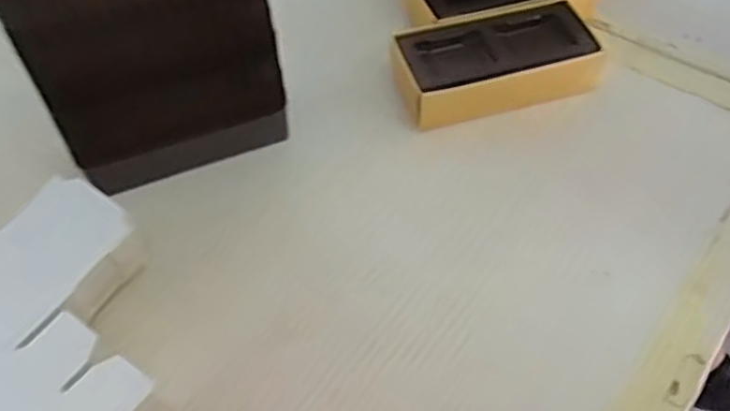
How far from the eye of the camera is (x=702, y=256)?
350 millimetres

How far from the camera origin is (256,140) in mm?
416

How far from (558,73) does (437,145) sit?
80 millimetres

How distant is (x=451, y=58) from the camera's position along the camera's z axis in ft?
1.349

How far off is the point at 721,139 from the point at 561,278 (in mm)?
138

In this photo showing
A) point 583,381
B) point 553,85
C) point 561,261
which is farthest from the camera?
point 553,85

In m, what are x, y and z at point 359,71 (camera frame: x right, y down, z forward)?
(-0.003, -0.084, 0.442)

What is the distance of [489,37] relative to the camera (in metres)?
0.418

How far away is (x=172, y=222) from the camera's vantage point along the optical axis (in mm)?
381

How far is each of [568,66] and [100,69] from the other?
24.6 cm

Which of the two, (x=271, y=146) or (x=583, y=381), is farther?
(x=271, y=146)

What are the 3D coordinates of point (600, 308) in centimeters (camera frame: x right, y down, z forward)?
(11.2, 4.9, 33.8)

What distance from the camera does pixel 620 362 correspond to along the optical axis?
32.2 cm

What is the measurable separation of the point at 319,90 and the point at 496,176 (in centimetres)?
12.4

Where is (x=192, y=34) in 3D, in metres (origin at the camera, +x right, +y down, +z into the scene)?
(-0.082, -0.082, 0.339)

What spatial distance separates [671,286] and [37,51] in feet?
1.022

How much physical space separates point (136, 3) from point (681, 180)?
0.291 metres

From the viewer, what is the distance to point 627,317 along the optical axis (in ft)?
1.092

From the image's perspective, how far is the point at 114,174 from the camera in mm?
395

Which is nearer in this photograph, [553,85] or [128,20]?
[128,20]

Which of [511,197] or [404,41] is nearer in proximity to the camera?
[511,197]

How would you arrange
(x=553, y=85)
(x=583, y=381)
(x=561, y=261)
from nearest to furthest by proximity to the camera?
1. (x=583, y=381)
2. (x=561, y=261)
3. (x=553, y=85)

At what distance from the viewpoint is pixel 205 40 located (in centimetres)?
34.4
